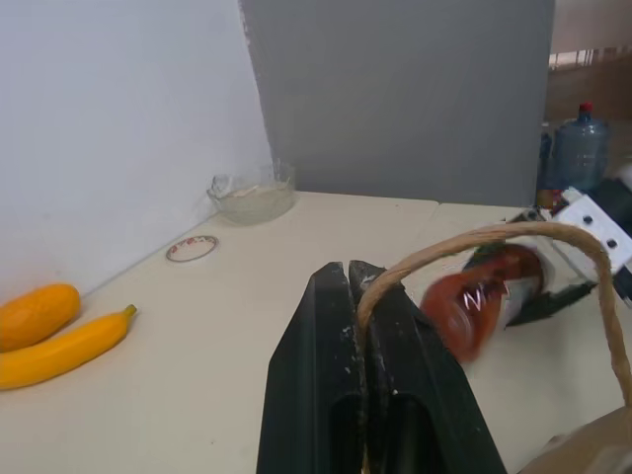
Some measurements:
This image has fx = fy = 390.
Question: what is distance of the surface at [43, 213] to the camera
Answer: Maybe 506 millimetres.

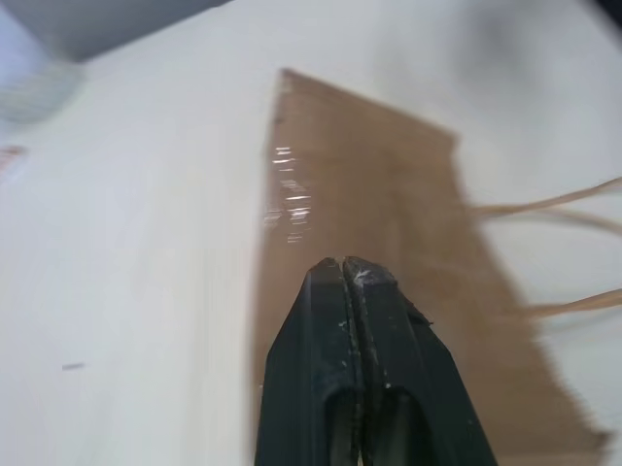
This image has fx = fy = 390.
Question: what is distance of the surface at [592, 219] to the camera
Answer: Maybe 193 millimetres.

